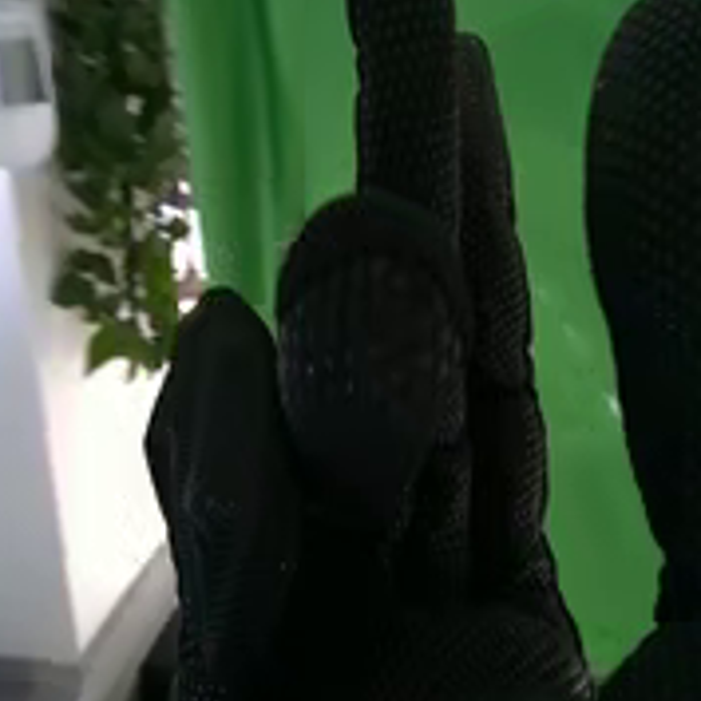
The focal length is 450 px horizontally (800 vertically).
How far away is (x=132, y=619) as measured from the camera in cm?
309.2

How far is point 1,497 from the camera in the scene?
8.420 feet

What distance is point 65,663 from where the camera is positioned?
2666 millimetres

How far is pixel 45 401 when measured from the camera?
2.491 metres

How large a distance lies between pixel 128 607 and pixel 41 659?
1.623 feet

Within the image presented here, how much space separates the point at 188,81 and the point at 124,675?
2.614 metres

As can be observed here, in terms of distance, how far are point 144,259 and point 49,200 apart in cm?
49.2

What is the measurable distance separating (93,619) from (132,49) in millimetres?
1916

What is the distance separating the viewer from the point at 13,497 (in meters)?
2.559

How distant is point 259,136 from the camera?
1.257 meters

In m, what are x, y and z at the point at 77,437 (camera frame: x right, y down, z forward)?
(-1.599, 0.289, 2.686)

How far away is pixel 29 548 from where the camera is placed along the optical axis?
2.591 metres

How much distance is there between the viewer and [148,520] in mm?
3299

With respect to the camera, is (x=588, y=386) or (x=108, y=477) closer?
(x=588, y=386)

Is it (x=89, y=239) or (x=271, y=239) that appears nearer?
(x=271, y=239)

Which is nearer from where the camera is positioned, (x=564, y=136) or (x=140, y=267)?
(x=564, y=136)

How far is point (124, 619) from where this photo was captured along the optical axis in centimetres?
301.7

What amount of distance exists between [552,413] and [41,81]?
2.454 metres

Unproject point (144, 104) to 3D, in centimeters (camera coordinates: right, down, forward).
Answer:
(-116.3, -78.2, 259.8)

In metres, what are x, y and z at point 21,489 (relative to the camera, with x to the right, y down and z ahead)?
(-1.820, 0.434, 2.548)

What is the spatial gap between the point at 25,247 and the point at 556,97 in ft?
8.392
